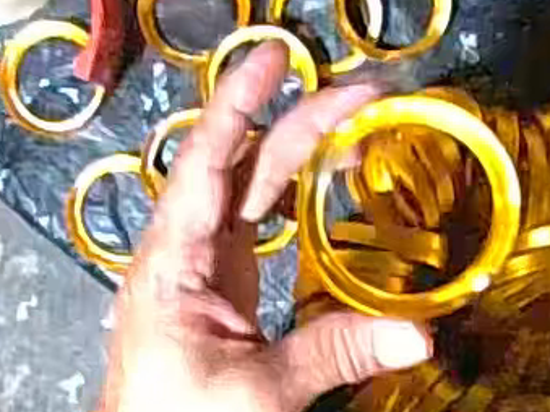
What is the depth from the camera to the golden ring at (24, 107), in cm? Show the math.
Edge pixels: (50, 19), (51, 138)
Actual size parallel to the image plane ≈ 7.8 cm
Apparent size = √((51 - 50)² + (138 - 19)²) = 119 px
Focal length ≈ 990 px
Depth = focal length × actual size / apparent size = 990 × 7.8 / 119 = 64.9 cm
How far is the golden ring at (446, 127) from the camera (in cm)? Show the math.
Edge pixels: (414, 92), (416, 323)
Actual size parallel to the image plane ≈ 7.7 cm
Apparent size = √((416 - 414)² + (323 - 92)²) = 231 px
Depth = focal length × actual size / apparent size = 990 × 7.7 / 231 = 33.0 cm
